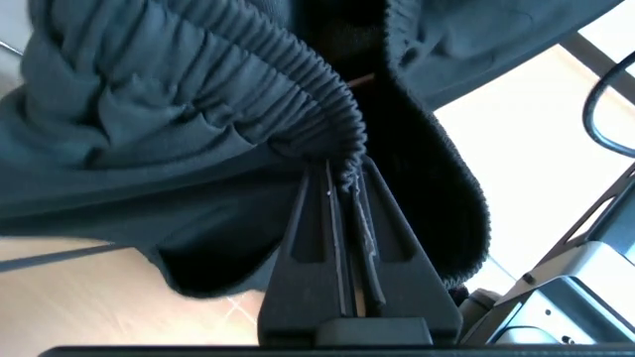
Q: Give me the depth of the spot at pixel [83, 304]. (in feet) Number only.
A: 4
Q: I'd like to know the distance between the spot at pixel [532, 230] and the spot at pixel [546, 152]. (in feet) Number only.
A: 1
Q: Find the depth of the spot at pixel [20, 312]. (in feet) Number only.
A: 4
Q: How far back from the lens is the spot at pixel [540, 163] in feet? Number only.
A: 4
